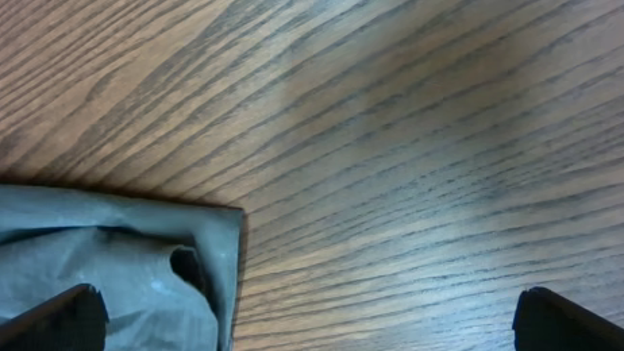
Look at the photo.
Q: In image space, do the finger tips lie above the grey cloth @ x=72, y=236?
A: No.
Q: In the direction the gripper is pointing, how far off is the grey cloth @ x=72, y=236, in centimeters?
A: 11.2cm forward.
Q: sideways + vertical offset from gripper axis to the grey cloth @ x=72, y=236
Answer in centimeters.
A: You'd move 12.2cm to the left and 6.3cm down.
